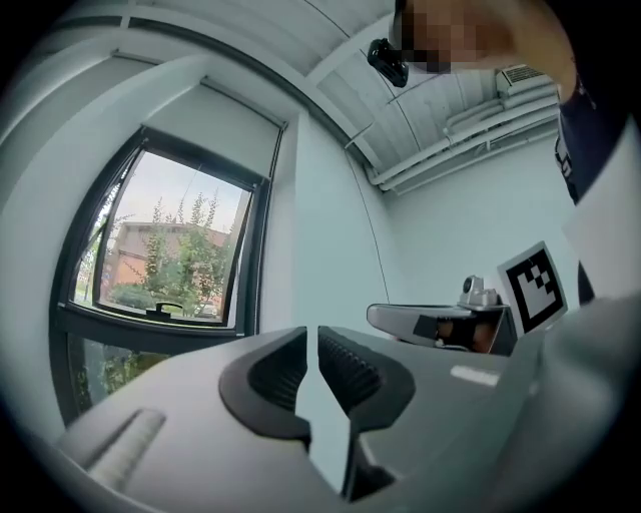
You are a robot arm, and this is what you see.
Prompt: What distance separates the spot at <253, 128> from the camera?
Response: Depth: 80.9 cm.

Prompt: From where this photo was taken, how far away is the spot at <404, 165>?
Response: The camera is 136.5 cm from the spot at <404, 165>.

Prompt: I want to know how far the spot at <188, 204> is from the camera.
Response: 58.5 cm from the camera.

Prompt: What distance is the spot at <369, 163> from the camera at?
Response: Estimated at 166.5 cm.

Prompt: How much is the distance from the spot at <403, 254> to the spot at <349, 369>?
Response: Just about 183.5 cm.

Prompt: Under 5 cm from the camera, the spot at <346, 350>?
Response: No.

